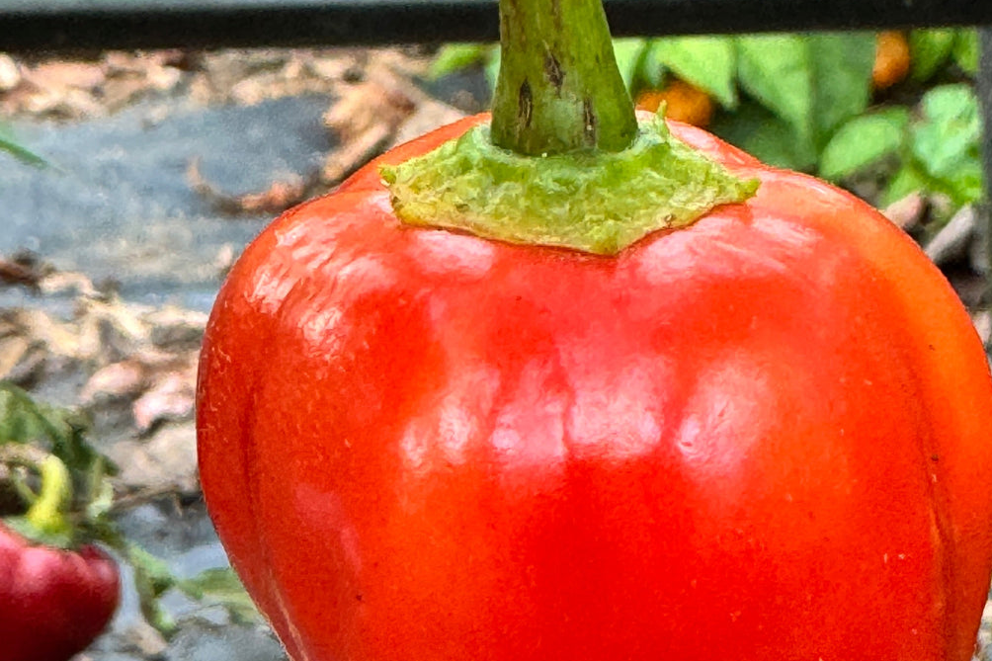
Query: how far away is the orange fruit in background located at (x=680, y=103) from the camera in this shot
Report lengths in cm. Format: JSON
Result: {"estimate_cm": 88.0}
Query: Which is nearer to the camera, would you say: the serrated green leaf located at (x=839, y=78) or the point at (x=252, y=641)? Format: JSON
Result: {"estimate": "point at (x=252, y=641)"}
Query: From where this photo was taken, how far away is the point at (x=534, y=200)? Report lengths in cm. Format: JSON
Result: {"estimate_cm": 36.8}
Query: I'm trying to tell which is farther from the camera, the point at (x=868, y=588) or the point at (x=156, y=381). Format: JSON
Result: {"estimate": "point at (x=156, y=381)"}
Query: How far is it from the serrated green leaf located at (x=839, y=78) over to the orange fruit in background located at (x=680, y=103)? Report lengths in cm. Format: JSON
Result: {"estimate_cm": 5.9}
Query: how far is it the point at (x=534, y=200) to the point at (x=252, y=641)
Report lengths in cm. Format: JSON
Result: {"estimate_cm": 30.6}
